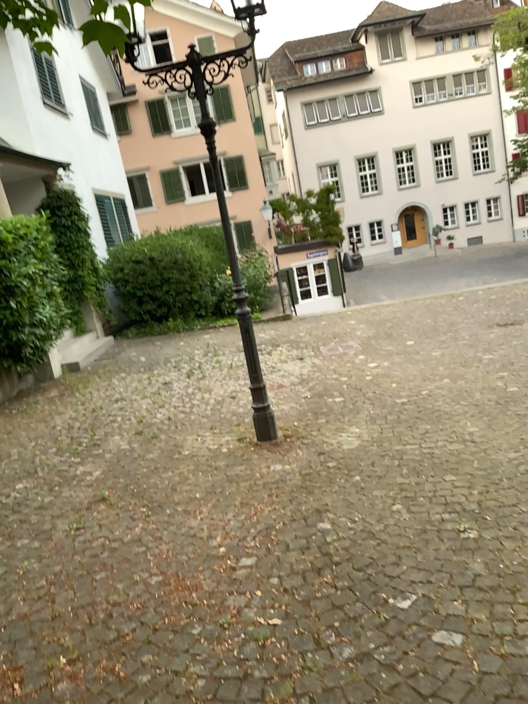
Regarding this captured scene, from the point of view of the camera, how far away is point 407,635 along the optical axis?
7.31 feet

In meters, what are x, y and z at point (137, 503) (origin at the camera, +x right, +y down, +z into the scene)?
(-0.87, 1.05, 4.03)

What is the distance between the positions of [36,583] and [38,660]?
28.3 inches

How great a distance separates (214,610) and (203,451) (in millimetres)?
2348

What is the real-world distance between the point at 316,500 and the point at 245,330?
1.57m

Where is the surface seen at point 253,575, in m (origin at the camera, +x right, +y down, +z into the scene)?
(-0.06, 1.09, 2.86)

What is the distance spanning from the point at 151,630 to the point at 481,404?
3457 mm

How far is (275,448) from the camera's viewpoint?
4.70 meters

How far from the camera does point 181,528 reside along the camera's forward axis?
3518mm

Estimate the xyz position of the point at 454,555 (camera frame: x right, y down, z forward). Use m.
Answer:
(0.87, 0.95, 2.72)

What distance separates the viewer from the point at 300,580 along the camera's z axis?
2744 mm

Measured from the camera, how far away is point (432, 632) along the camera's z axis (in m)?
2.22

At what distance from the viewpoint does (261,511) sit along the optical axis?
357cm

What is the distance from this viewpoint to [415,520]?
3.14 meters

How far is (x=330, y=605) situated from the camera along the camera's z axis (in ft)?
8.23

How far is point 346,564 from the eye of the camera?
2814 mm

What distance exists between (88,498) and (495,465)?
2.82 m
